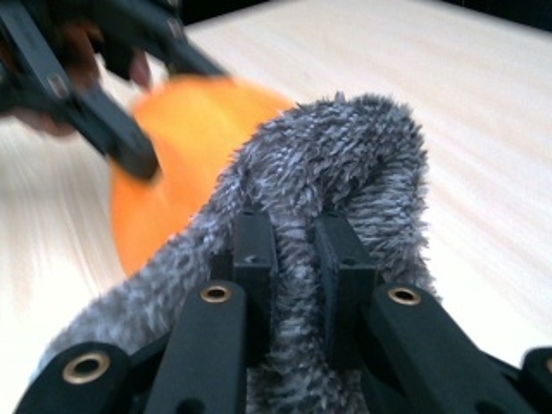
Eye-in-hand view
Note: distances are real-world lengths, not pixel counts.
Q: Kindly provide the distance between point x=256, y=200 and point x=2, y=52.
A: My estimate is 127 mm.
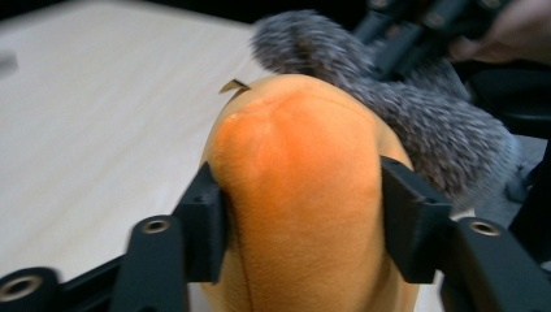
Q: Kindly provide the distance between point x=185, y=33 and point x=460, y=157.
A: My estimate is 415 mm.
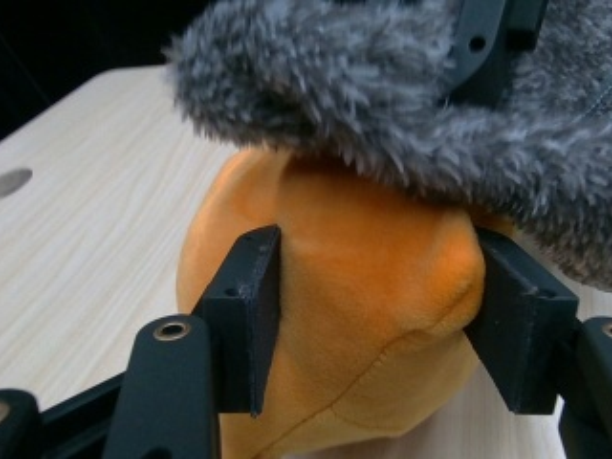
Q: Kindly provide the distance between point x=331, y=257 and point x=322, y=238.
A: My estimate is 5 mm.
